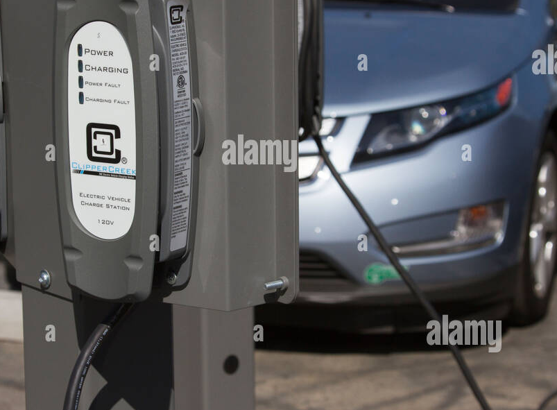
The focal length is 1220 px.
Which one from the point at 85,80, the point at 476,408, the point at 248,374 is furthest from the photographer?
the point at 476,408

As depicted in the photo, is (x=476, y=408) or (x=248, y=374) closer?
(x=248, y=374)

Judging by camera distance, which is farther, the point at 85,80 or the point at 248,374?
the point at 248,374

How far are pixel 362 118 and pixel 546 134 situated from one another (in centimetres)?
84

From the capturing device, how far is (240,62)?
1.69 meters

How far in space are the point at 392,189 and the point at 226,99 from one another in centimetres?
233

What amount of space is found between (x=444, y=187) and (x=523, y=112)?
0.49 meters

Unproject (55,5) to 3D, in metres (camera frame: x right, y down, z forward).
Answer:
(-0.31, -0.28, 1.71)

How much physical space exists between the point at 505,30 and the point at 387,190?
94 centimetres

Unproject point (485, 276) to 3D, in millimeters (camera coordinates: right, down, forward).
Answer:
(694, 239, 4113)

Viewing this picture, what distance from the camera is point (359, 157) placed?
4.00 metres

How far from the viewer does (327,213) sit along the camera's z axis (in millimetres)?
3961

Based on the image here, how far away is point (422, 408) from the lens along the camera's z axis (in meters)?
3.87

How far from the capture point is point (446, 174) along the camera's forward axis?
402 cm

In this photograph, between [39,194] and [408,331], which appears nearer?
[39,194]

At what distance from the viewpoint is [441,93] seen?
411 centimetres

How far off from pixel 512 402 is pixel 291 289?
7.51 feet

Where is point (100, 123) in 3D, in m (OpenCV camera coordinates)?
(-0.24, -0.11, 1.67)

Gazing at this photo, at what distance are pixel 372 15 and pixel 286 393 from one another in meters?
1.54

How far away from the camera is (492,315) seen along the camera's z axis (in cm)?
432

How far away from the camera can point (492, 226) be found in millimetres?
4127

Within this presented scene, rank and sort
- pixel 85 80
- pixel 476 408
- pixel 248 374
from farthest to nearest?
pixel 476 408
pixel 248 374
pixel 85 80

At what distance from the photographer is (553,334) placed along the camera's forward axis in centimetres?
457
